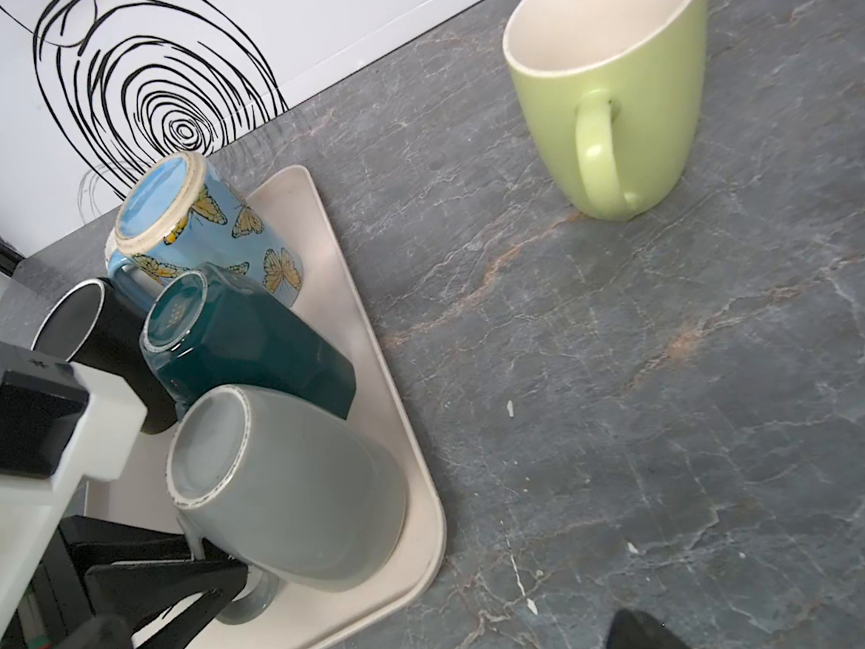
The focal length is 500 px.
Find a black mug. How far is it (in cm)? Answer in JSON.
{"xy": [88, 328], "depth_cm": 33.9}
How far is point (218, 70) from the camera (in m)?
0.58
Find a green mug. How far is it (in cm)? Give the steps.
Location: (612, 67)
Opposite edges: (510, 71), (704, 74)
Size in the image = sqrt((704 - 510)**2 + (74 - 71)**2) = 194 px
Real size ~ 8.4 cm
Distance = focal length * real size / size in the image = 500 * 8.4 / 194 = 21.6 cm
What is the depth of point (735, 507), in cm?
19.7
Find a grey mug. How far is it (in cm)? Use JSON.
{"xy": [288, 489], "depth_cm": 21.1}
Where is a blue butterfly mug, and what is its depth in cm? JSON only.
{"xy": [203, 228], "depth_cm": 32.6}
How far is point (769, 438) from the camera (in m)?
0.20
